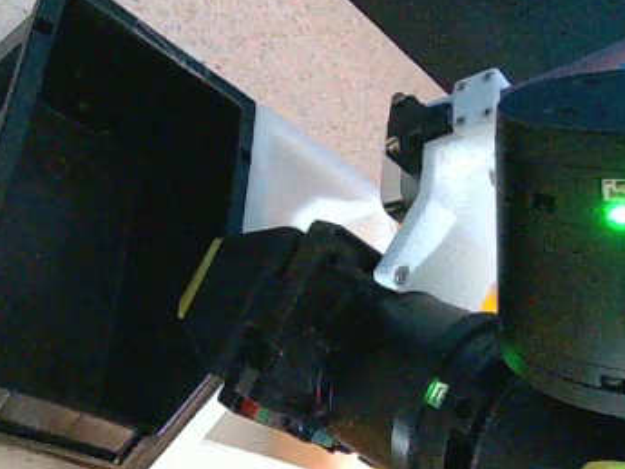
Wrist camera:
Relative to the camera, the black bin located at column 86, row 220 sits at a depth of 0.341 m.
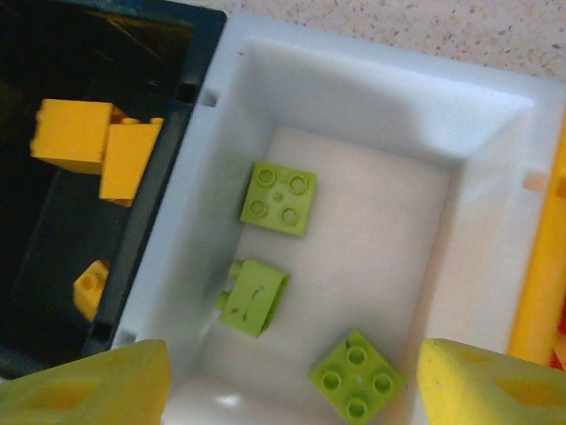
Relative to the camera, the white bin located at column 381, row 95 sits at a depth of 0.143 m.
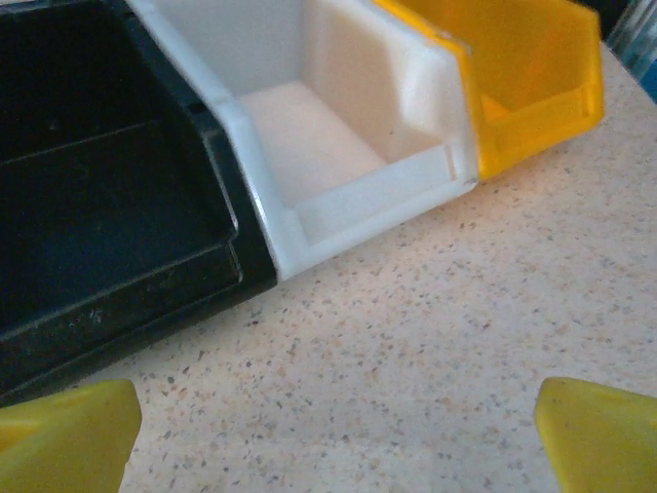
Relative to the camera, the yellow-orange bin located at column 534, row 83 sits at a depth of 0.284 m.
